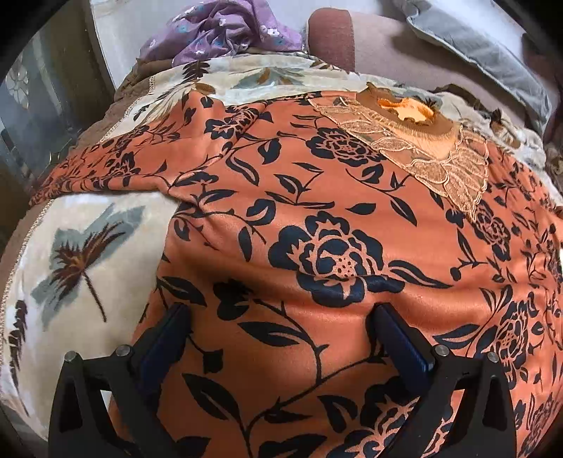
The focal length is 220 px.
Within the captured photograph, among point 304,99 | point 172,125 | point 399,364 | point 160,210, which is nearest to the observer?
point 399,364

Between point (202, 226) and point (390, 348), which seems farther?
point (202, 226)

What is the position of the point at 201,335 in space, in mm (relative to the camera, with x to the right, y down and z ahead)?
(-39, 46, 95)

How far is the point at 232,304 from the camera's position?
10.4 centimetres

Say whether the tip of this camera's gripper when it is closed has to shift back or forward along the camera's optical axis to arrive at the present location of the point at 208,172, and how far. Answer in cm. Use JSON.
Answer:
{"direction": "forward", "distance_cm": 2.0}

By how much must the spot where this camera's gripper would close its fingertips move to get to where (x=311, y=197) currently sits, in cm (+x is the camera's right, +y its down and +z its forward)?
(2.2, -6.5, 1.5)

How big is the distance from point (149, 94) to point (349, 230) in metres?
0.51

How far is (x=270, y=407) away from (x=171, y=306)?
0.07 m

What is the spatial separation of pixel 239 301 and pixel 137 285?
71mm

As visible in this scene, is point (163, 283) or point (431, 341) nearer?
point (431, 341)

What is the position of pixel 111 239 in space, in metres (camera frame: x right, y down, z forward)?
(-0.128, -0.002, 0.127)

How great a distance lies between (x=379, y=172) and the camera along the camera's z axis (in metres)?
0.17

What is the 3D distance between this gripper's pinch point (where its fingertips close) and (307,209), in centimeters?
5.9

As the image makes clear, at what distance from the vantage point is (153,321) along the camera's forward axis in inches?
3.84

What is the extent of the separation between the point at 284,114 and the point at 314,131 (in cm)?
5.0

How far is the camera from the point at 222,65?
0.33 m

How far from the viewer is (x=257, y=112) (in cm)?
20.1

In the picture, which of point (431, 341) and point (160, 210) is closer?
point (431, 341)

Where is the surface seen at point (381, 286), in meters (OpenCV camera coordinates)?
(0.051, 0.022, 0.099)

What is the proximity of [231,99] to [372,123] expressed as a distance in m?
0.19

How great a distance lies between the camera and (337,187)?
152mm

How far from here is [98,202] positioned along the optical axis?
6.56 inches

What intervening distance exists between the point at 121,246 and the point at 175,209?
5.1 centimetres

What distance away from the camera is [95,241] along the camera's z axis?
0.13 meters

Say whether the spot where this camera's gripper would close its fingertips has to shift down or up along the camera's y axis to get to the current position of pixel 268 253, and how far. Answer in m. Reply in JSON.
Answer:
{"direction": "up", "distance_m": 0.029}

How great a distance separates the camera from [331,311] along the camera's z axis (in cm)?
9.8

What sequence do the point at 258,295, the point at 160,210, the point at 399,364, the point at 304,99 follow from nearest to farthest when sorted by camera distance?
1. the point at 399,364
2. the point at 258,295
3. the point at 160,210
4. the point at 304,99
